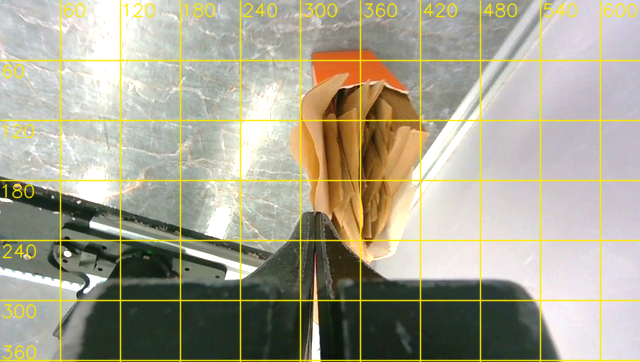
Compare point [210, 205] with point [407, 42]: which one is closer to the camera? Point [407, 42] is the nearer one.
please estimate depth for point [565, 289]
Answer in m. I'd say 0.238 meters.
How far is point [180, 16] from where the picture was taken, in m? The depth is 0.278 meters.
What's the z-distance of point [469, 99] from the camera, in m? Maybe 0.335 meters.
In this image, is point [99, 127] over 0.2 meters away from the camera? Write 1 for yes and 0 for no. 1
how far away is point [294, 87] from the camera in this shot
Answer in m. About 0.316 meters.
